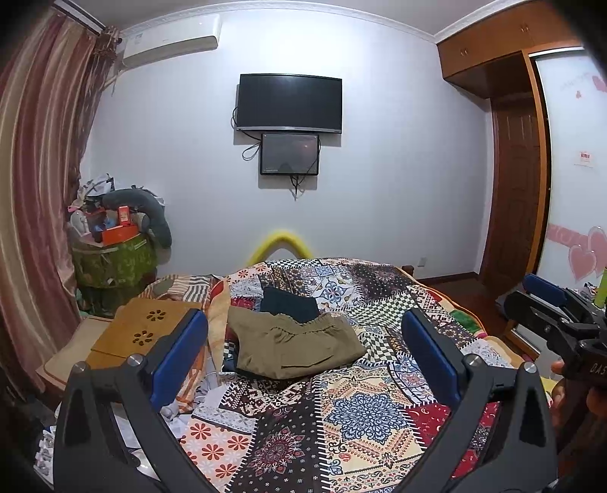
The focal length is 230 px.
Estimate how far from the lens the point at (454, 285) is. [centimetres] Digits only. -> 205.5
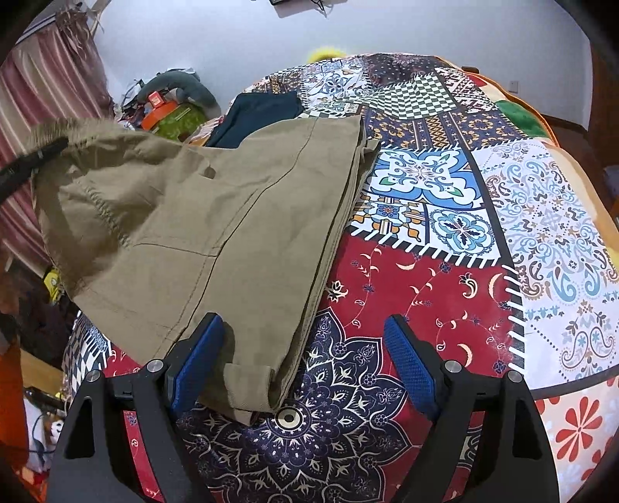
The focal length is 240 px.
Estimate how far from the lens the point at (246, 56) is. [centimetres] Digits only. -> 113.9
